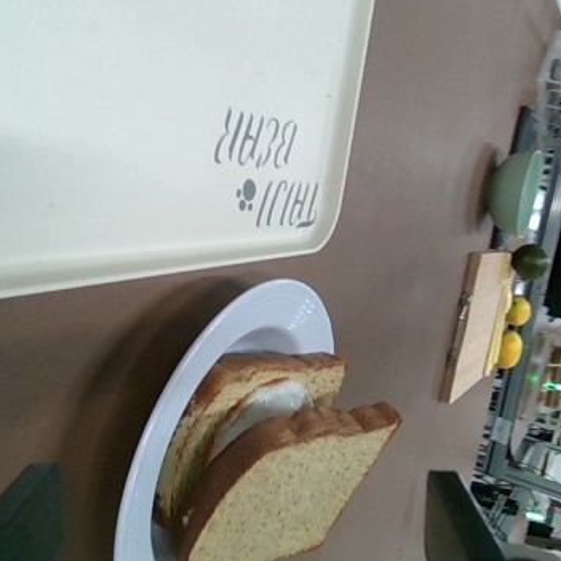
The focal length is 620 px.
Q1. Say someone nudges the tray at (42, 87) straight toward the middle of the picture. Would it slide right or left?
A1. right

Q2. Suppose a toy car drives from the tray at (42, 87) straight to the photo's right side. Does it have to cross the middle of the photo?
A2. yes

